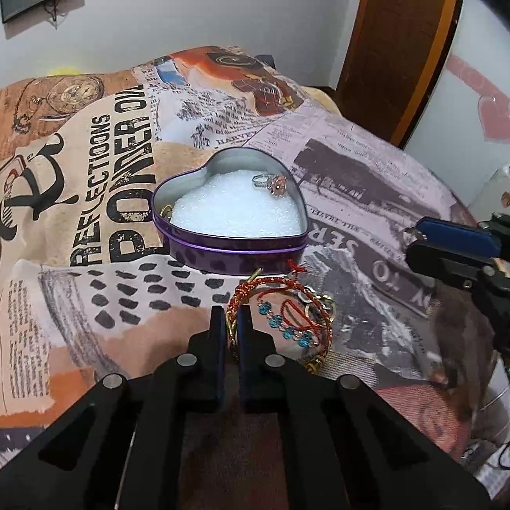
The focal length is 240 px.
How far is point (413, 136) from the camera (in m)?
0.829
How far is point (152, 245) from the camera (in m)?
0.160
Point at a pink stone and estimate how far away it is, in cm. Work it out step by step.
Pixel: (275, 183)
Endpoints: (252, 183), (286, 186)
Size in the image = sqrt((286 - 252)^2 + (186 - 183)^2) = 34 px
Physical size ≈ 2.5 cm
Depth = focal length * physical size / size in the image = 240 * 2.5 / 34 = 17.6 cm
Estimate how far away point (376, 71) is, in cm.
118.7
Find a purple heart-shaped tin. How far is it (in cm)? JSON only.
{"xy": [232, 251], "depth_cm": 13.3}
